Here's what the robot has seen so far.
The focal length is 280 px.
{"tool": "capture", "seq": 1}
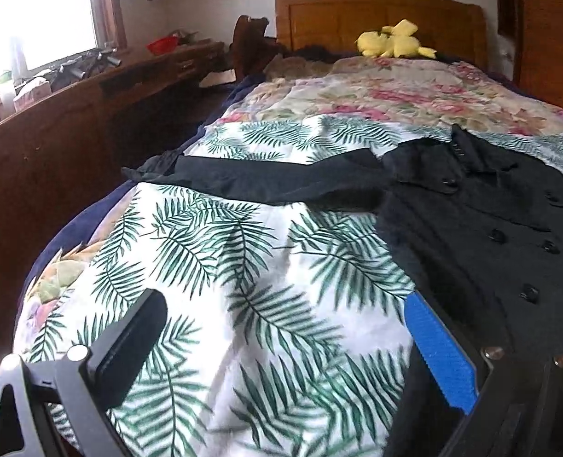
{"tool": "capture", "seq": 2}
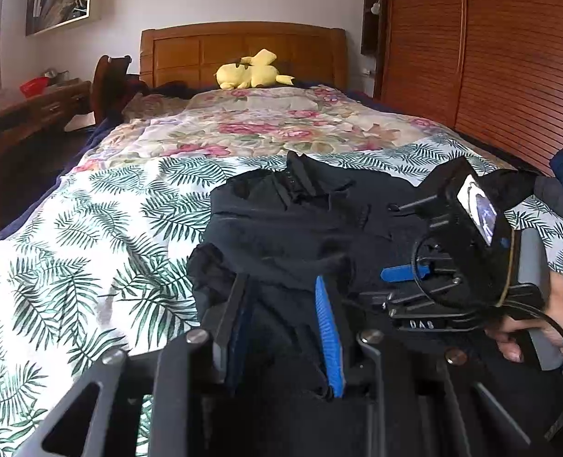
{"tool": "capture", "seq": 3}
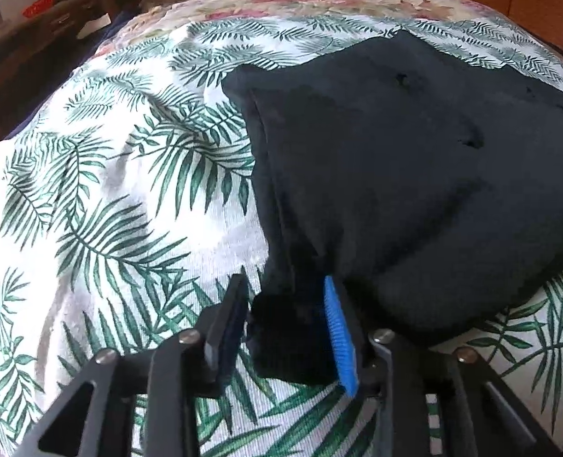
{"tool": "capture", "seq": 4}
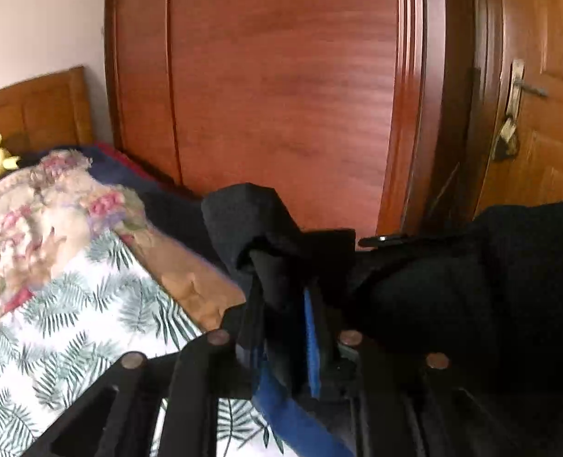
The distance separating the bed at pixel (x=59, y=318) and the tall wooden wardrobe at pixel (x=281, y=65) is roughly 62.2 cm.
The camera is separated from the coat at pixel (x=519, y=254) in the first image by 24.9 cm.
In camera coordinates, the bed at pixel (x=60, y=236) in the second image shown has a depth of 38.0 cm.
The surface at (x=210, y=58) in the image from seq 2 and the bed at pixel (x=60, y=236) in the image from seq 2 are 162.8 cm apart.
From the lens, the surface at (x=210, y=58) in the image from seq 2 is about 155.7 cm away.
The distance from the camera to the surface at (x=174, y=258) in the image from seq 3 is 14.8 cm.
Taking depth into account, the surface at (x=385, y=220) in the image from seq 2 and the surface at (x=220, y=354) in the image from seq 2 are 44.1 cm apart.
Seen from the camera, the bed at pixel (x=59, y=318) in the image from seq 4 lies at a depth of 37.6 cm.
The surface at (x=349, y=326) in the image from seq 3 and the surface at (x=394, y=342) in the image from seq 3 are 1.5 cm apart.
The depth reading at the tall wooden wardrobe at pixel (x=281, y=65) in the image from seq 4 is 45.5 cm.
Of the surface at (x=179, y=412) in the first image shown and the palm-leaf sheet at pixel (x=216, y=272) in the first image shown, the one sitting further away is the palm-leaf sheet at pixel (x=216, y=272) in the first image shown.
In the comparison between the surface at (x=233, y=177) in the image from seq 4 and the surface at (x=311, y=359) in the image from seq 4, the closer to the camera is the surface at (x=311, y=359) in the image from seq 4.
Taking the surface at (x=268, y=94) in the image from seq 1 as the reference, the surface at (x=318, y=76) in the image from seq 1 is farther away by 26.3 cm.
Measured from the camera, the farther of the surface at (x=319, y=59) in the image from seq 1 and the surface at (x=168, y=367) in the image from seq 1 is the surface at (x=319, y=59) in the image from seq 1.
